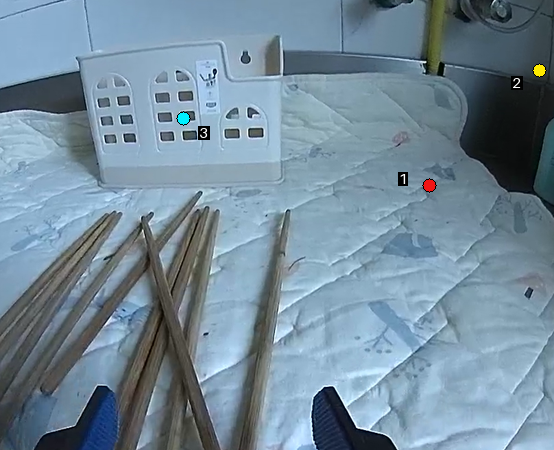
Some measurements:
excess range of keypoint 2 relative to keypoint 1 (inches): 3.9
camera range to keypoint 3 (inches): 14.9
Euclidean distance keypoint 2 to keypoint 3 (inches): 20.6
